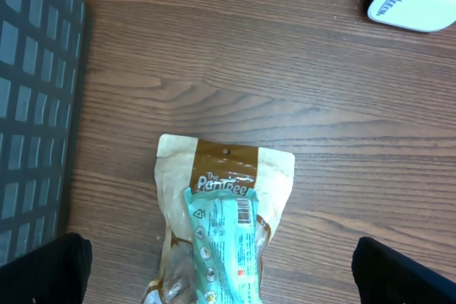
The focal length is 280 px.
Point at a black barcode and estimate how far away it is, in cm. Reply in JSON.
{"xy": [243, 202], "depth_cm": 27.5}
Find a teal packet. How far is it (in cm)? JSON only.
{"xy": [222, 211], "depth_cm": 26.6}
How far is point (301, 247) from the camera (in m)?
0.313
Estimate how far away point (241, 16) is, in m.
0.319
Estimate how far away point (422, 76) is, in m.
0.313
